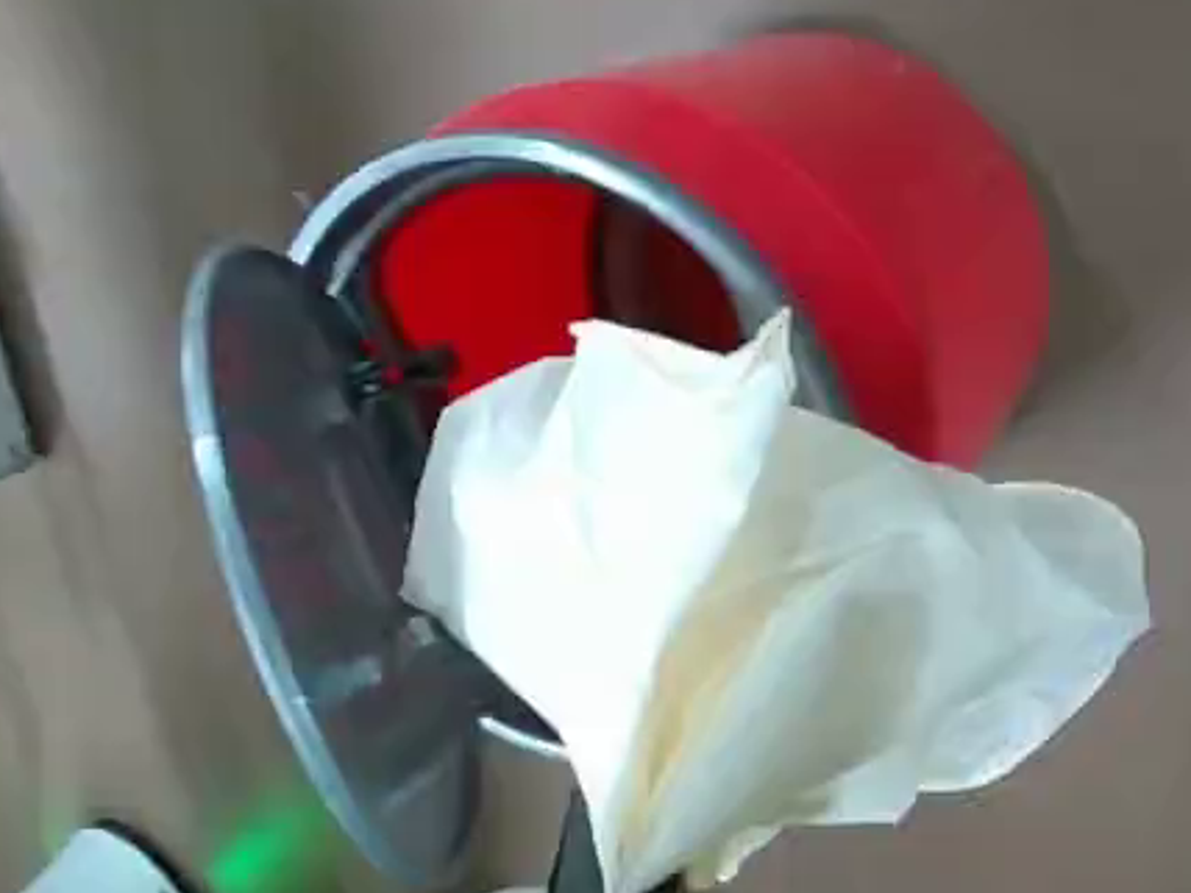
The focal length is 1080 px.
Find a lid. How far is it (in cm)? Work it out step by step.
Position in the image: (307, 449)
Opposite edges: (250, 250), (431, 881)
Apparent span = sqrt((431 - 250)^2 + (881 - 250)^2) = 656 px
Real span: about 13.7 cm
Depth = focal length * real span / apparent span = 1080 * 13.7 / 656 = 22.6 cm
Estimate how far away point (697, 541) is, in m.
0.134
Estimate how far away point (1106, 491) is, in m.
0.408
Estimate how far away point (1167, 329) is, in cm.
37.7
